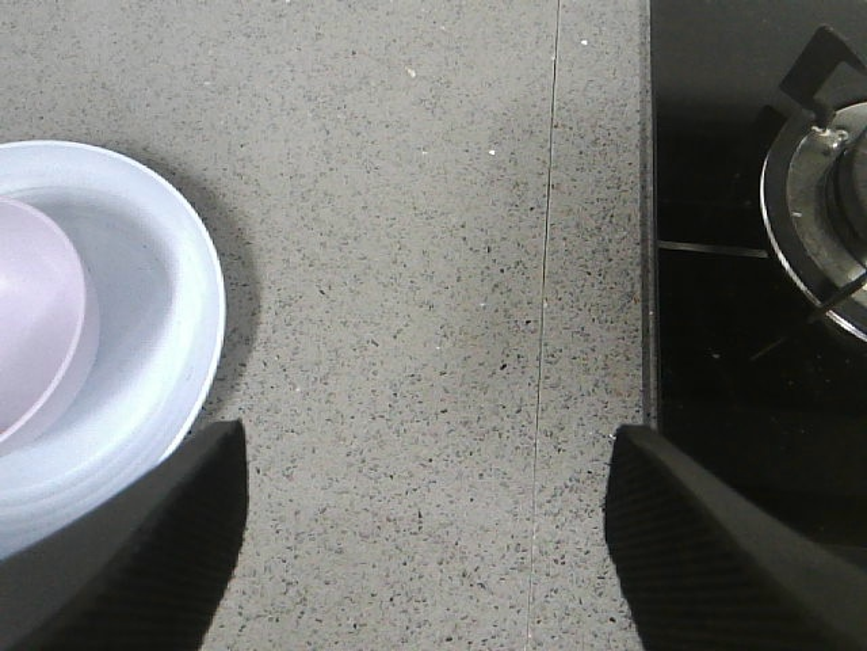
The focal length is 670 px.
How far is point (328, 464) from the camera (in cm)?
33.5
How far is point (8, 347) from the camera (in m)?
0.35
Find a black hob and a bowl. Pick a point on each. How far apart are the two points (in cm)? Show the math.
Black hob: at (756, 77), depth ≈ 42.7 cm
Bowl: at (49, 324), depth ≈ 35.1 cm
Gap across the image ≈ 43.3 cm
Depth gap = 42.7 - 35.1 = 7.6 cm
Distance = √(gap across the image² + depth gap²) = √(43.3² + 7.6²) = 44.0 cm
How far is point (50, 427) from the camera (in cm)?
33.5
